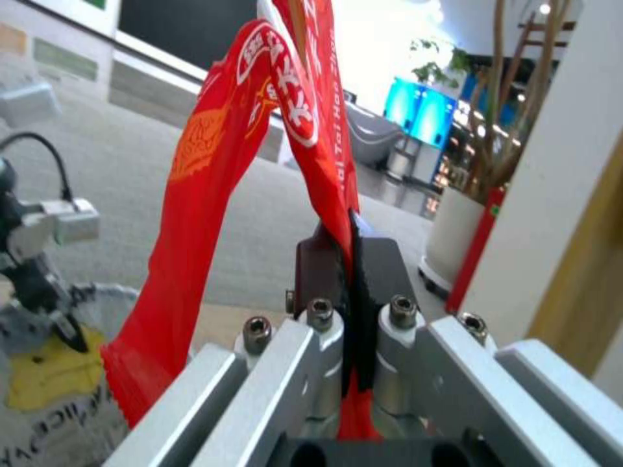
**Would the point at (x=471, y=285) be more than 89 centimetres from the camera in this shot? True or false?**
true

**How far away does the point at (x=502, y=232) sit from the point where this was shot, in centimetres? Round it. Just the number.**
148

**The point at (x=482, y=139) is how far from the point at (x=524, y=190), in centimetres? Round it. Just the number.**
63

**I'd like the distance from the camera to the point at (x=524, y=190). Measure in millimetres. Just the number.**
1432

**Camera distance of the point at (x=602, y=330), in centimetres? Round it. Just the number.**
86

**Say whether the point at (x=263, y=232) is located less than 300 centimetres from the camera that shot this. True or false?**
true

